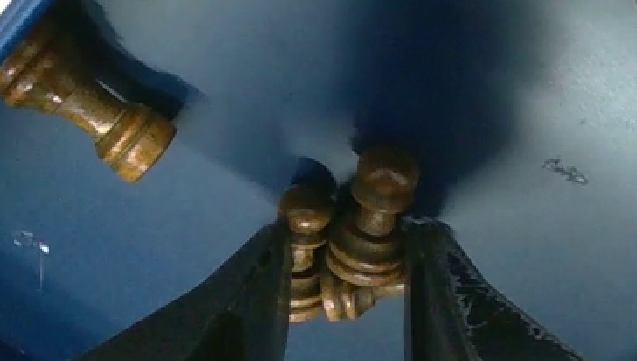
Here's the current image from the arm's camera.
(1) how much behind point 412,77 is point 174,205
Roughly is fine. Write numbers in words.
Solution: three centimetres
(2) How far would I have to move to get from point 412,77 to point 620,268 in a straight line? Roughly is fine. Write numbers in words.
Solution: six centimetres
(3) is the camera less than 37 centimetres away from point 13,155
Return a boolean.
Solution: true
(4) Tell me the distance between the camera and point 261,274. Roughly is fine. Write numbers in words.
Solution: twelve centimetres
